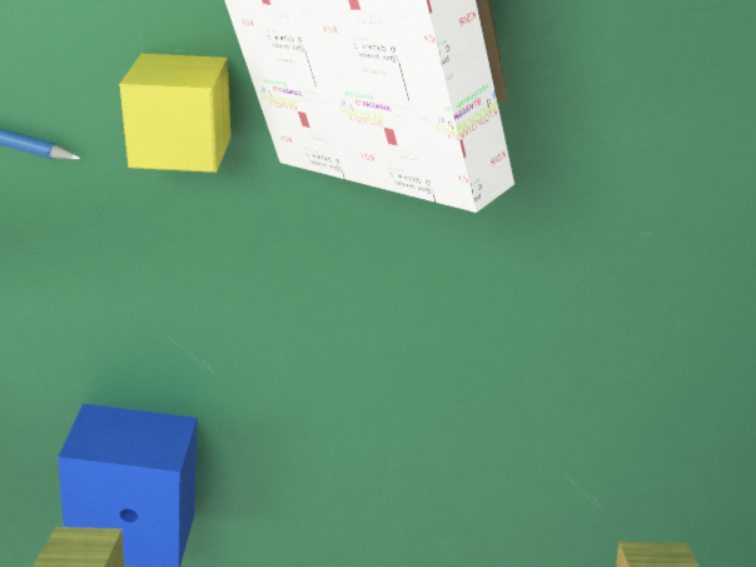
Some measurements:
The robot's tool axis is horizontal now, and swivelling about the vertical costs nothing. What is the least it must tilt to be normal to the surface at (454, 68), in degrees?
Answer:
44
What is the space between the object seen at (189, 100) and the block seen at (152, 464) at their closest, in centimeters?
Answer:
21.6
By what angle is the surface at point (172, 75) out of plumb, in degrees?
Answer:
0
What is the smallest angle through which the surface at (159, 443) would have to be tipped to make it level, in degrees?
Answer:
90
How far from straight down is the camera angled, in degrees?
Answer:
33
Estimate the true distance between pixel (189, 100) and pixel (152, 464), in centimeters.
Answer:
26.1
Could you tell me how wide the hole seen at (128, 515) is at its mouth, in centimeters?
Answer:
1.3
